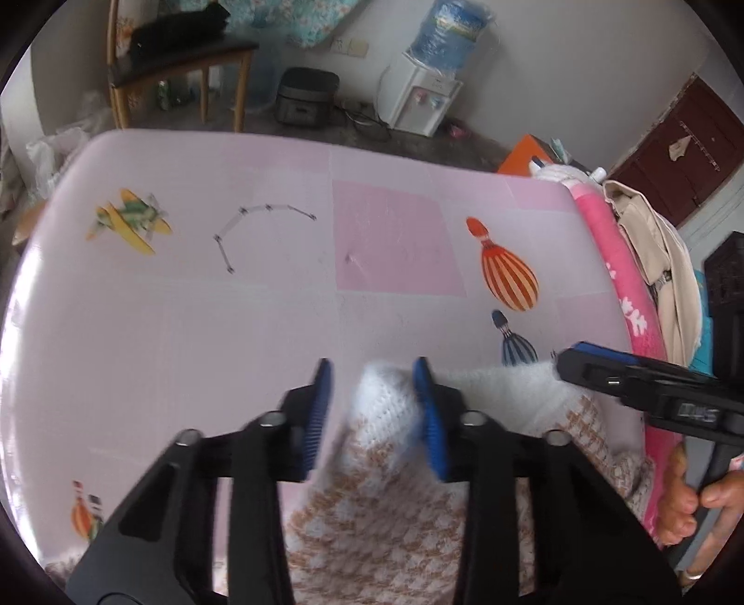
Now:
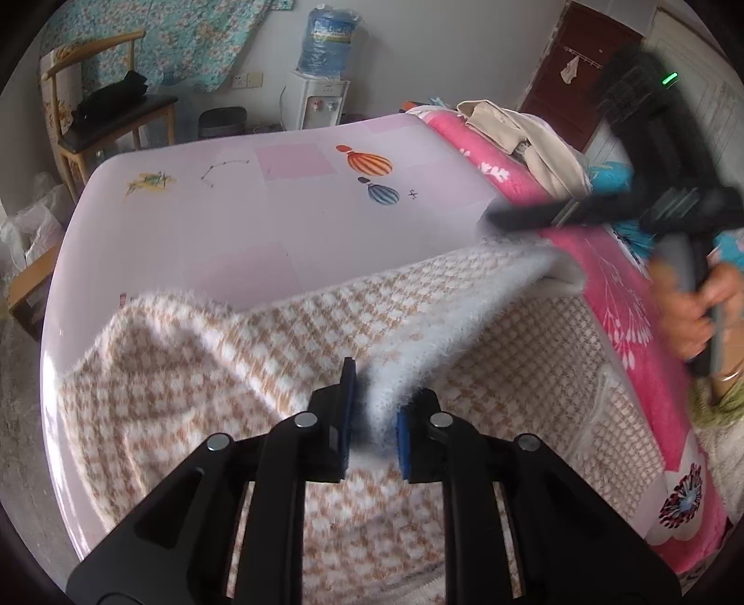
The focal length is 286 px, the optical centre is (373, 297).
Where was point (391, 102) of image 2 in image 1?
[500, 122]
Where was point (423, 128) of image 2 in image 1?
[578, 218]
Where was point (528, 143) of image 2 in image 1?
[669, 276]
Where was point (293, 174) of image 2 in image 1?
[391, 280]
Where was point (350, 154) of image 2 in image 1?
[485, 245]
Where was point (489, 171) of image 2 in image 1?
[629, 314]
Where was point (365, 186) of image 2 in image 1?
[499, 336]
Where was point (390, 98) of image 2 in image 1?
[498, 116]
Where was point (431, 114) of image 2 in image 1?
[579, 187]
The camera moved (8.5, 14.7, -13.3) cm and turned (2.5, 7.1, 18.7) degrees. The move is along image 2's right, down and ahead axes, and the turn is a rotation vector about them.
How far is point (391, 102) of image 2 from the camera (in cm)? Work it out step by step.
Same point in image 1: (500, 122)
Lens distortion: too large to triangulate
Depth by eye ≈ 164.3 cm
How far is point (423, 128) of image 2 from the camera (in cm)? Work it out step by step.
Same point in image 1: (578, 218)
Lens distortion: too large to triangulate
Depth by eye ≈ 43.7 cm
